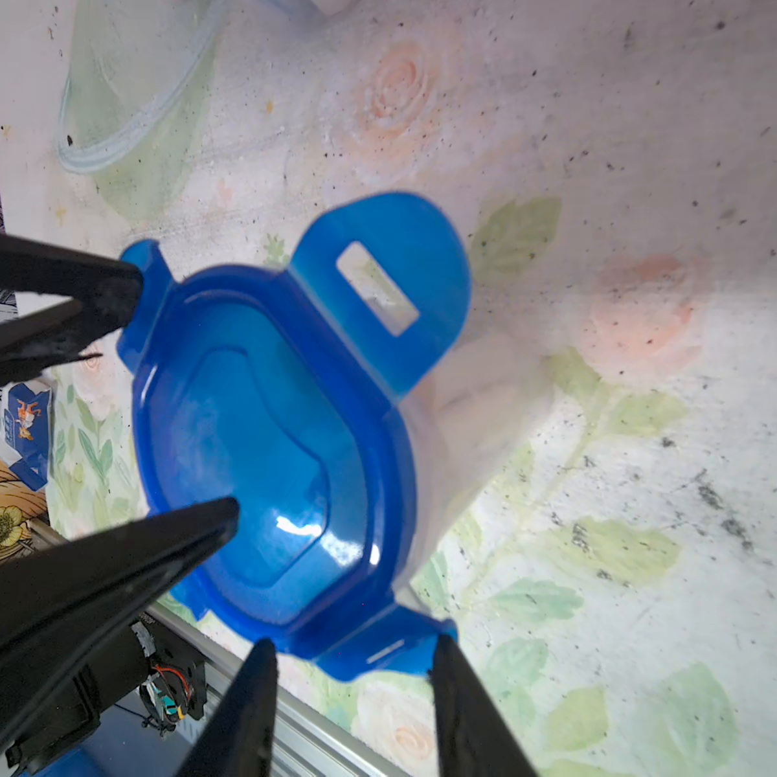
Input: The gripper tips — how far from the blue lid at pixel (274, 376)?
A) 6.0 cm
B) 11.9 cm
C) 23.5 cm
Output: A) 6.0 cm
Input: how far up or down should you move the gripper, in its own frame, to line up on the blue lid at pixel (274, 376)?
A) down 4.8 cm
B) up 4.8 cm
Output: B) up 4.8 cm
